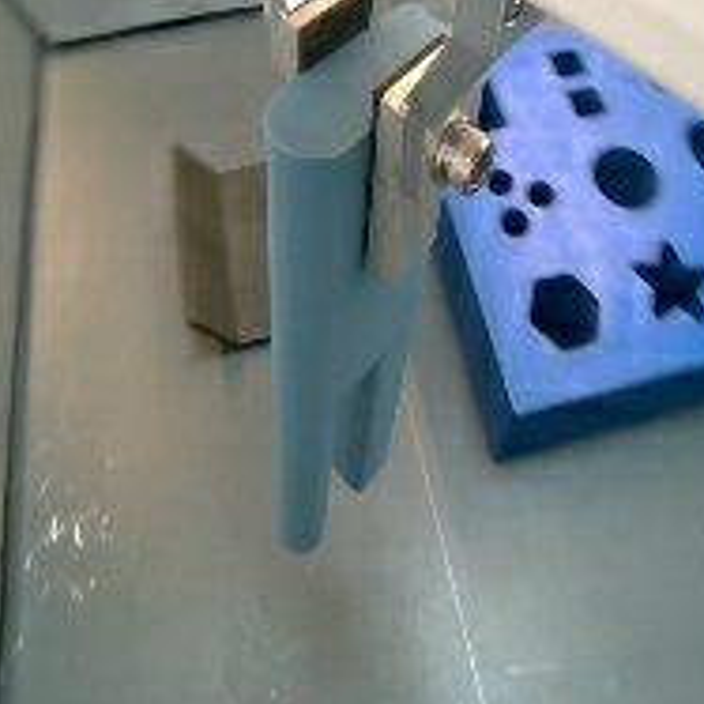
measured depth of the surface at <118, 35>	523 mm
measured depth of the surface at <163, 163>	459 mm
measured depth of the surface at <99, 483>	353 mm
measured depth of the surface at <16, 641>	317 mm
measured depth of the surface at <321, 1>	125 mm
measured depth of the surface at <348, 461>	231 mm
